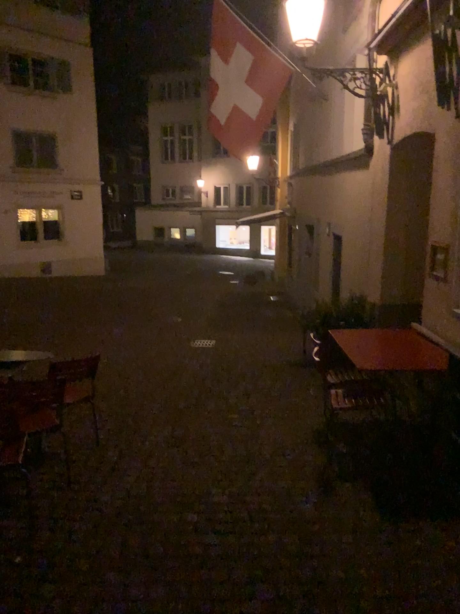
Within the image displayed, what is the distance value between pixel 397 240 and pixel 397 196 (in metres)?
0.41

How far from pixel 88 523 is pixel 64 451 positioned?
1.08 m

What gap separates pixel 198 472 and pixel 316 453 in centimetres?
89

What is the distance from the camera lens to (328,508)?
2963mm

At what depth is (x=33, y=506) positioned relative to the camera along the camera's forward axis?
3.00 m

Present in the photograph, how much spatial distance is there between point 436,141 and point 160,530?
372 cm

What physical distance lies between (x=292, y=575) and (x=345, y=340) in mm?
2339

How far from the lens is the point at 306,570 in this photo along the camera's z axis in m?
2.40

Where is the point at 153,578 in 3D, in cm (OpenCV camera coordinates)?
(-35, 129, 237)

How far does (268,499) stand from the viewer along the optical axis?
10.1 feet

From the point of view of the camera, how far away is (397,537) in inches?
105

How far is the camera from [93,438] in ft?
13.5

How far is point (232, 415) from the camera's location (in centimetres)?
464

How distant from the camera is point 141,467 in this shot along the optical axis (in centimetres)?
357

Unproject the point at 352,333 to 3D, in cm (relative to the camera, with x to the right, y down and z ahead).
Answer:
(109, 29, 453)

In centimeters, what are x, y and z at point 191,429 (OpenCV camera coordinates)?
(-32, 109, 430)

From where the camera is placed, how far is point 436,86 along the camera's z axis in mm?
3938
